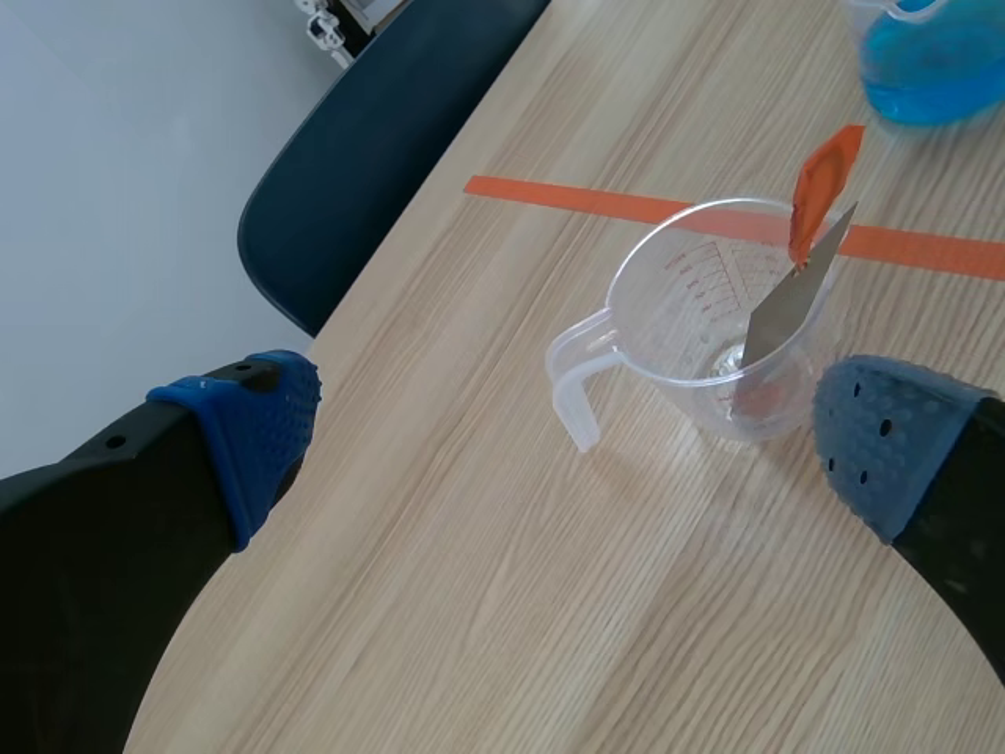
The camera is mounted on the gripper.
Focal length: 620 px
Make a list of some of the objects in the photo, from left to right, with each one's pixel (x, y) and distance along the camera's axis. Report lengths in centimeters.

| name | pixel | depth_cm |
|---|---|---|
| dark blue chair | [350, 170] | 64.6 |
| clear plastic measuring cup | [676, 313] | 31.7 |
| container with blue liquid | [922, 62] | 30.2 |
| orange tape strip | [982, 259] | 28.7 |

